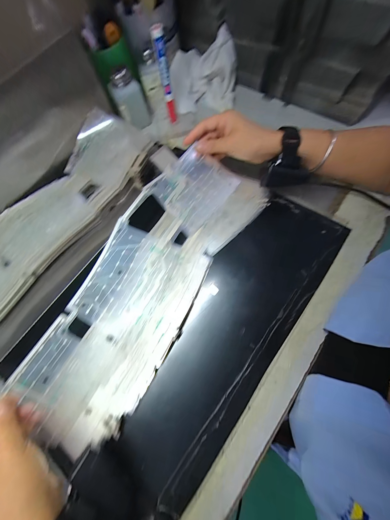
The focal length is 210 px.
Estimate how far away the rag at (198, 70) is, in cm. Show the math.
Edges: (222, 24), (221, 111)
Actual size across the view ≈ 17.5 cm
Size in pixels = √((222 - 221)² + (111 - 24)²) = 87 px
Distance from the camera = focal length × actual size / size in pixels = 210 × 17.5 / 87 = 42.2 cm
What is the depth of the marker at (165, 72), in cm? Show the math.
Edges: (156, 23), (171, 123)
Actual size across the view ≈ 18.8 cm
Size in pixels = √((171 - 156)² + (123 - 23)²) = 101 px
Distance from the camera = focal length × actual size / size in pixels = 210 × 18.8 / 101 = 39.1 cm
